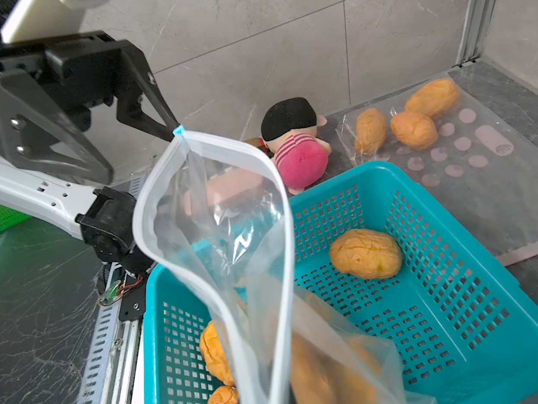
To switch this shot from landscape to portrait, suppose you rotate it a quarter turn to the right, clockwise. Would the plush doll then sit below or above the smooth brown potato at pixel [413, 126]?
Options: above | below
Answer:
above
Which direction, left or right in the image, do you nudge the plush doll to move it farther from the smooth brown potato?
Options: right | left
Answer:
left
